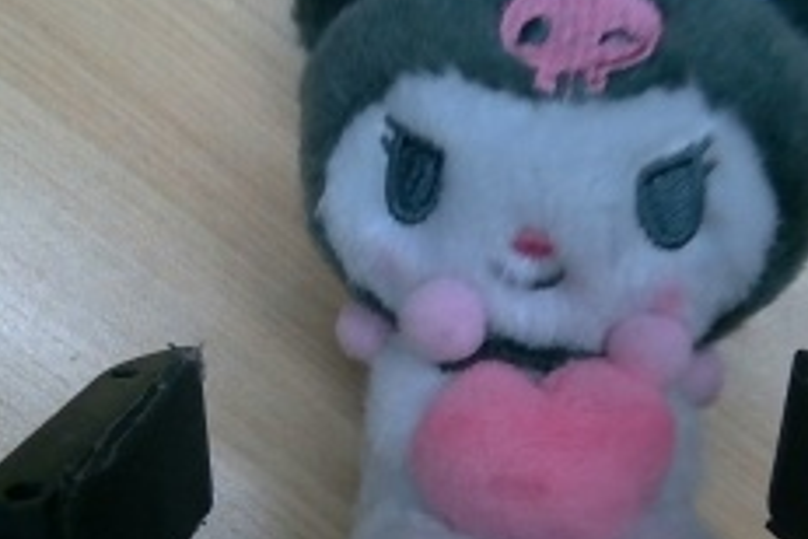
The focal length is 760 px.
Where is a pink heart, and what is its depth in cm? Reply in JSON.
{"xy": [540, 456], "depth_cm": 8.5}
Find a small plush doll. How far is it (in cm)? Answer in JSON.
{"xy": [568, 138], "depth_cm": 8.7}
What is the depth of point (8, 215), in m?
0.130
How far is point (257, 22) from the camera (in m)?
0.131
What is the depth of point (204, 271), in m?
0.132
